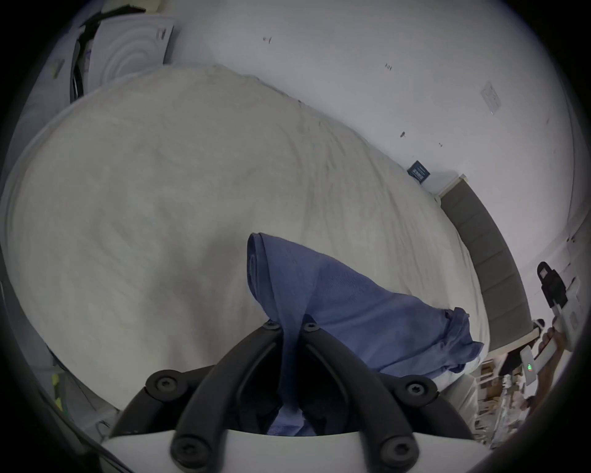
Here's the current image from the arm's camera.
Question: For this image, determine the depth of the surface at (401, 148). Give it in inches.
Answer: 36.4 inches

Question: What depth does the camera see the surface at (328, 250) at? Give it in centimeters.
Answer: 25.7 centimeters

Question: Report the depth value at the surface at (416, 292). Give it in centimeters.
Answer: 32.6 centimeters

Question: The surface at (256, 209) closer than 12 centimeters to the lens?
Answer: no

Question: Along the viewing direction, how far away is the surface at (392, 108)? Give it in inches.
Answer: 29.3 inches

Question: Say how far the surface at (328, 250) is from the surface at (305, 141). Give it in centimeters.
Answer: 31.2 centimeters

